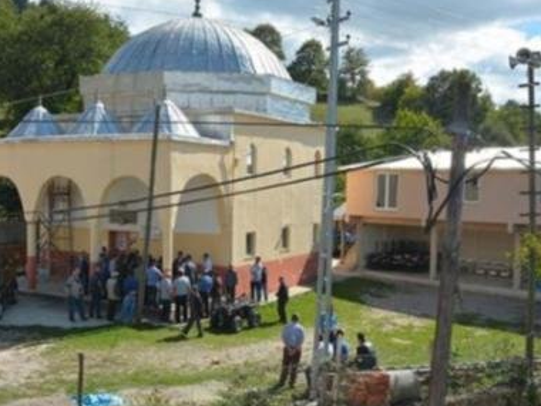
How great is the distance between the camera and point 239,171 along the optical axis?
29184mm

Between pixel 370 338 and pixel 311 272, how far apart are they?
949 centimetres

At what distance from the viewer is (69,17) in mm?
62682

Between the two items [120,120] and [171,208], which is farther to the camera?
[120,120]

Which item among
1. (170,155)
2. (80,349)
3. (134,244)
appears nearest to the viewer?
(80,349)

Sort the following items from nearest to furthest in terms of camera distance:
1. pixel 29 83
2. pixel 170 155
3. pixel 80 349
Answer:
1. pixel 80 349
2. pixel 170 155
3. pixel 29 83

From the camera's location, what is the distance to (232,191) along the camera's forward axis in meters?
28.7

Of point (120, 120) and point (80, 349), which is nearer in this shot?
point (80, 349)

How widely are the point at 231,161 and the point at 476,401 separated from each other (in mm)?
14492

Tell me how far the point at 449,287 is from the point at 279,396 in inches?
202

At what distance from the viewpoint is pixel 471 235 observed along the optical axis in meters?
38.5

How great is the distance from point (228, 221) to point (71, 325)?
6.96 m

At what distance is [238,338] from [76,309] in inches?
218

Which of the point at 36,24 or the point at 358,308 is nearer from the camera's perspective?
the point at 358,308

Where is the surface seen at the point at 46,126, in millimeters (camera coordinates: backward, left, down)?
(-30302, 8222, -2819)

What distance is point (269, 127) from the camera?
30.7 meters

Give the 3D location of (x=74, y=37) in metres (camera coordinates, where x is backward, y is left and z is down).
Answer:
(-62.55, 14.81, -12.49)

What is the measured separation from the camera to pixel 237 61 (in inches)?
1313

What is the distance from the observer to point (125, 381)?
1877cm

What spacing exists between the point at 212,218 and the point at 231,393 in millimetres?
15346

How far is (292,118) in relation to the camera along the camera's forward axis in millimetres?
33399

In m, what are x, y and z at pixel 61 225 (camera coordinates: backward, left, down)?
(-32.21, 8.13, 0.89)

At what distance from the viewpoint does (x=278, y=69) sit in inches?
1395
